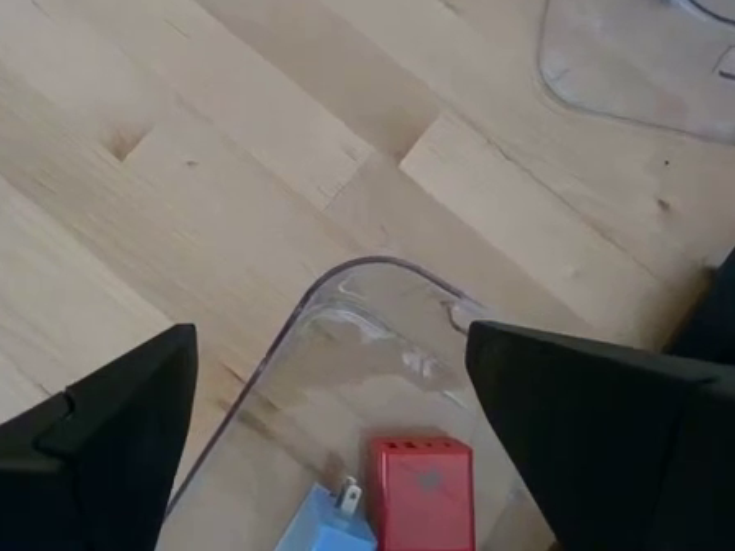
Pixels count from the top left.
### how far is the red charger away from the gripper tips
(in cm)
17.3 centimetres

